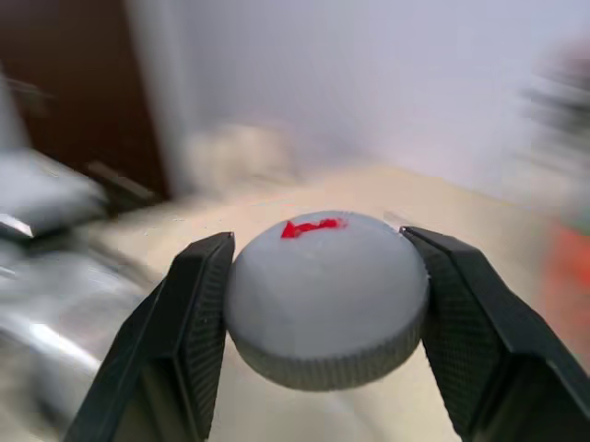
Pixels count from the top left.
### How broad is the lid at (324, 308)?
4.3 cm.

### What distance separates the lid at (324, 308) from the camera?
7.3 cm.

